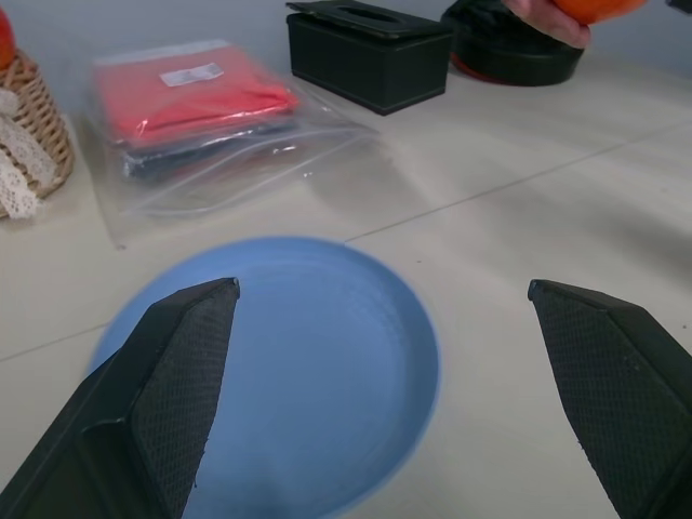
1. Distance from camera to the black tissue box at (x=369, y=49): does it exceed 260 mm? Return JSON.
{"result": true}
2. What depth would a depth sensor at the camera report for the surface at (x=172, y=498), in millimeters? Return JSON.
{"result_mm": 66}
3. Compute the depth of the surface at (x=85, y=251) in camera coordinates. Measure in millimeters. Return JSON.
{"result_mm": 333}
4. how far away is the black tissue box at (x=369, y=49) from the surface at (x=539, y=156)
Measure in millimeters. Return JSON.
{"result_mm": 226}
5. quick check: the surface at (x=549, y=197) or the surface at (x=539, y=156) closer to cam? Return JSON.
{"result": "surface at (x=549, y=197)"}
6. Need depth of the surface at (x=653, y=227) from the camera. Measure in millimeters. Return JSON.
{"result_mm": 353}
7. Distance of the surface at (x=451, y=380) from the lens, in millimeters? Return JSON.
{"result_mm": 239}
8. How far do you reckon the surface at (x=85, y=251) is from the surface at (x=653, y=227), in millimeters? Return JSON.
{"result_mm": 463}
